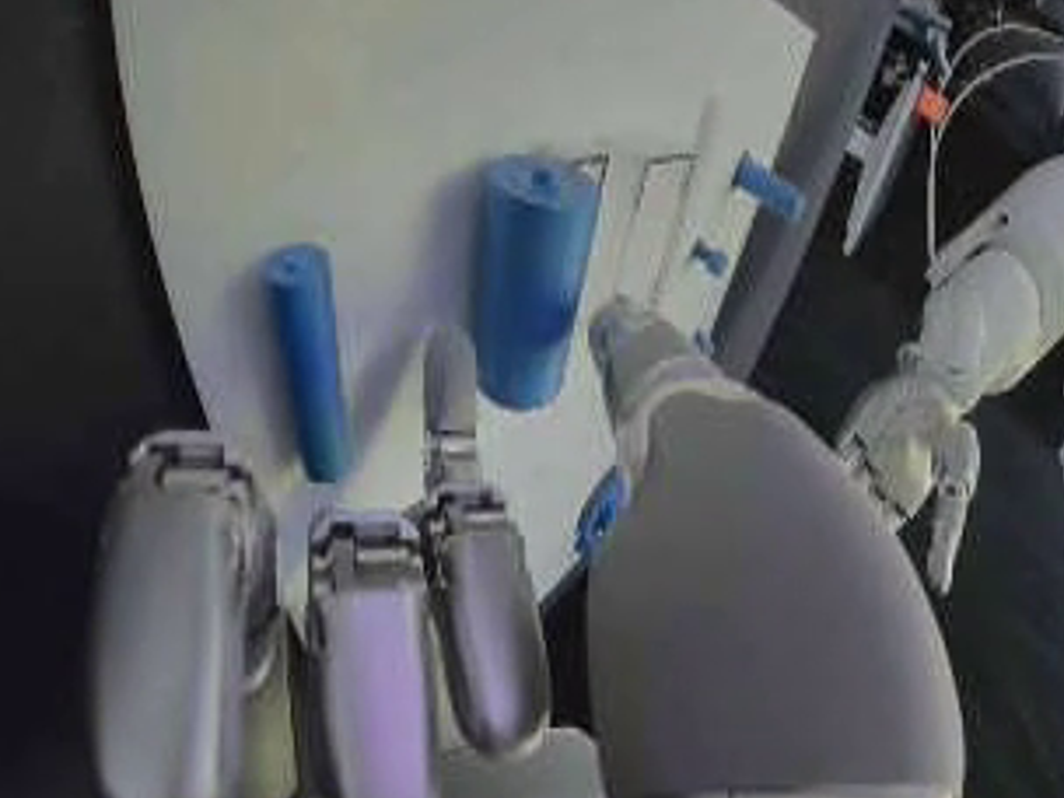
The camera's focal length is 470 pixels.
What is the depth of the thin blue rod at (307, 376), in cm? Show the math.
True span ≈ 5.0 cm
Edge pixels: (293, 245), (319, 485)
Apparent span = √((319 − 293)² + (485 − 245)²) = 241 px
Distance = focal length × true span ÷ apparent span = 470 × 5.0 ÷ 241 = 9.8 cm
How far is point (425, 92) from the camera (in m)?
0.097
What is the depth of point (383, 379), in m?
0.137
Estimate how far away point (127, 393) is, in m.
0.077
